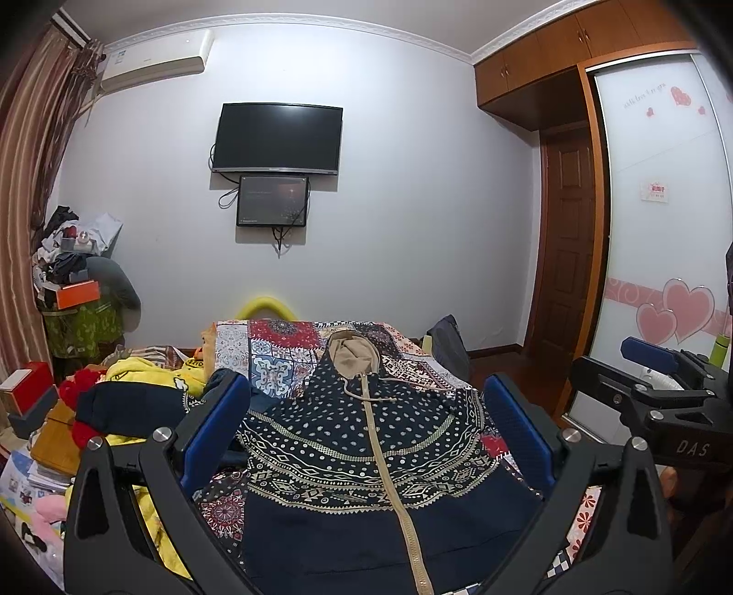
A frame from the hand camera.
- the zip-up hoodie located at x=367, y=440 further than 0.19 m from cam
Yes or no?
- Yes.
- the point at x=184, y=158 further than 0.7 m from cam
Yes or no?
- Yes.
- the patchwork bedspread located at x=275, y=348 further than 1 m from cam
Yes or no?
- No.
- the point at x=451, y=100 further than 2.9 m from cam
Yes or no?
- No.
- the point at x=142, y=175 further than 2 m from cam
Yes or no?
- No.
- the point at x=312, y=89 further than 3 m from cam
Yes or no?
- No.
